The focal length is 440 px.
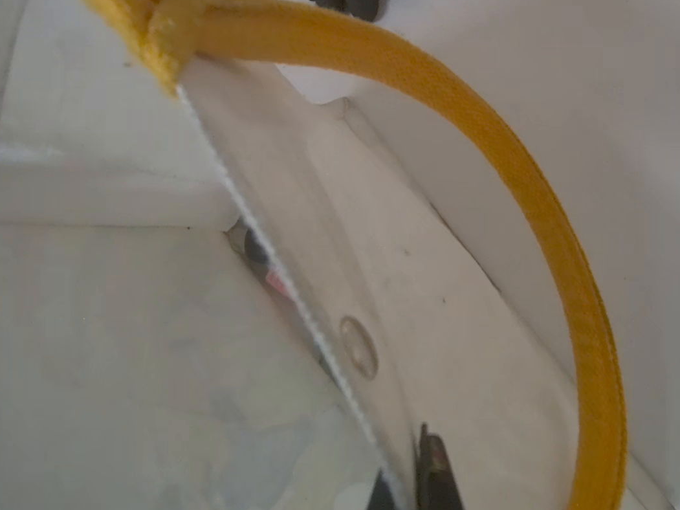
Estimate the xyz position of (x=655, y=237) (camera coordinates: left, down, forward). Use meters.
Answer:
(-0.200, -0.010, 0.250)

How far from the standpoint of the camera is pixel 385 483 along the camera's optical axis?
79mm

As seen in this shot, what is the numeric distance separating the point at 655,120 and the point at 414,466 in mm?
281

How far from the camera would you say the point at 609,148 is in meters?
0.261

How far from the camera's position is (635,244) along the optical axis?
25.3cm

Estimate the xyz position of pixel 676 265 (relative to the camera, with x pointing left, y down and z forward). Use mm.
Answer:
(-210, 7, 245)

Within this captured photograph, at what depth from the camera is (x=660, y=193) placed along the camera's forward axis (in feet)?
0.820

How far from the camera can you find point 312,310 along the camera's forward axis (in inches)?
3.14

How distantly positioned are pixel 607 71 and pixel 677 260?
12.4 cm

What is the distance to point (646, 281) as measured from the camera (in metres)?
0.251

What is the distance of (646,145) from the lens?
0.254m

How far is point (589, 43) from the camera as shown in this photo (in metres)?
0.268

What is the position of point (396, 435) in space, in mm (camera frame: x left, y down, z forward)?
(-11, 31, 83)

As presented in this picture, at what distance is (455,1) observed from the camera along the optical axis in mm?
298
